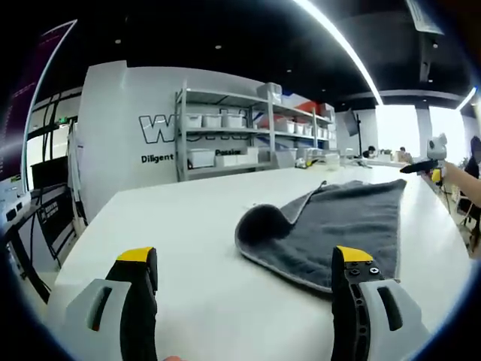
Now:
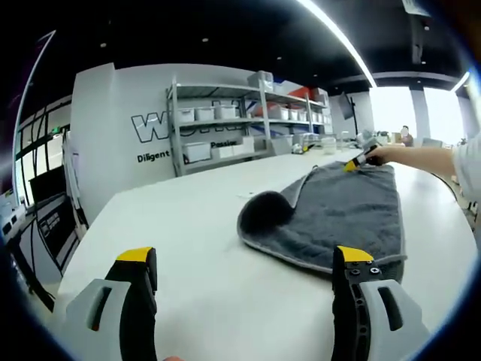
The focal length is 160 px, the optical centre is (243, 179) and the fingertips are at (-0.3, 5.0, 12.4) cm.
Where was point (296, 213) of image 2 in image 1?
[295, 229]
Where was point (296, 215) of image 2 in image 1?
[295, 230]
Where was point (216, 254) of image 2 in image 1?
[214, 261]
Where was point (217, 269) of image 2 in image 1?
[216, 275]
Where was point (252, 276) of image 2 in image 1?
[249, 286]
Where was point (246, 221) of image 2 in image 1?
[243, 232]
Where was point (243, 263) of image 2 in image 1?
[240, 273]
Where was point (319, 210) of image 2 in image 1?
[318, 227]
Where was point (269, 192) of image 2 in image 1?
[265, 205]
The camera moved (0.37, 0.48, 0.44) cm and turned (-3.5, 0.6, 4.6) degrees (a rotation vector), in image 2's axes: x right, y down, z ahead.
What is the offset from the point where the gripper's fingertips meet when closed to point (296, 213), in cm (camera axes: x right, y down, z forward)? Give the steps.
In image 1: (295, 229)
Lens distortion: small
With the camera's turn undone = (295, 229) rotated by (3.5, -0.6, -4.6) degrees = (296, 214)
Shift in y = 214 - 213 = 1 px, too small to triangulate
Depth by eye ≈ 27.0 cm
Right of the camera ≈ 9.5 cm
Down from the camera ≈ 6.1 cm
From the fingertips = (right, down, depth) - fingertips = (9.5, 6.1, 27.0) - (-0.3, 5.0, 12.4) = (9.8, 1.1, 14.6) cm
Would the fingertips close on that exact spot? no
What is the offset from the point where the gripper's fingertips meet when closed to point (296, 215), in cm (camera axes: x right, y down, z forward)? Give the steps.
In image 1: (295, 230)
Lens distortion: small
With the camera's turn undone = (295, 230) rotated by (3.5, -0.6, -4.6) degrees = (296, 215)
Shift in x = 296 - 296 = 0 px, too small to triangulate
Depth by eye ≈ 26.6 cm
Right of the camera ≈ 9.3 cm
Down from the camera ≈ 6.3 cm
From the fingertips = (right, down, depth) - fingertips = (9.3, 6.3, 26.6) - (-0.3, 5.0, 12.4) = (9.6, 1.3, 14.2) cm
Would the fingertips close on that exact spot? no
